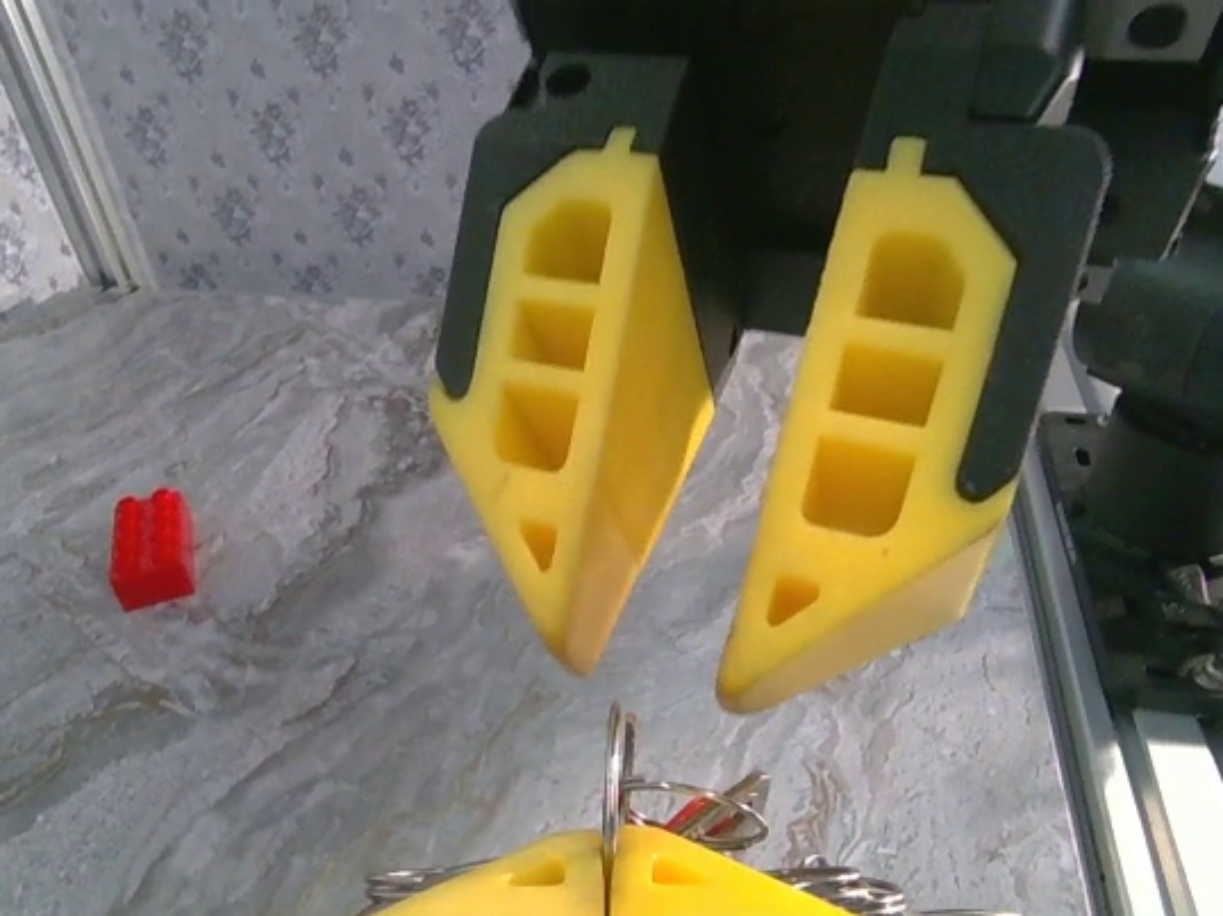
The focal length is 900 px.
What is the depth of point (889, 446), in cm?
9.7
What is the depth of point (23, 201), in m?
0.719
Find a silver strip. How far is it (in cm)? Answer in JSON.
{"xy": [19, 35], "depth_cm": 67.5}
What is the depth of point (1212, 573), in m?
0.359
